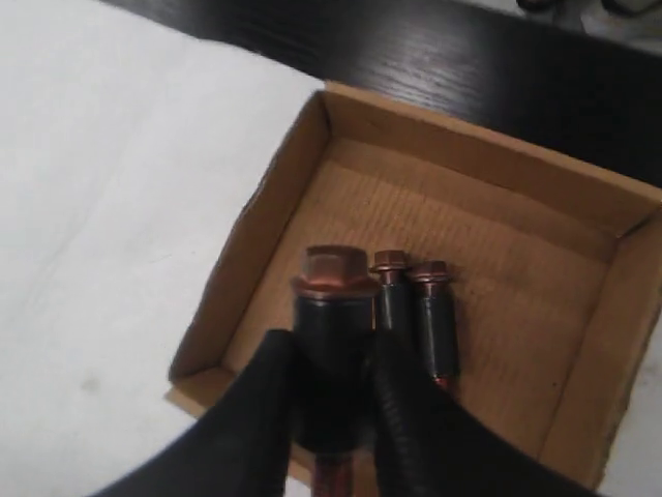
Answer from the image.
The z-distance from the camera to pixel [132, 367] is two hundred sixty-one millimetres.
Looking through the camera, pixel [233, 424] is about seventy-seven millimetres away.
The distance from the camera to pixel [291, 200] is two hundred sixty millimetres.
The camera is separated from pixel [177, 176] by two hundred eighty-four millimetres.
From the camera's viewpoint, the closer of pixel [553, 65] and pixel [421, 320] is pixel [421, 320].
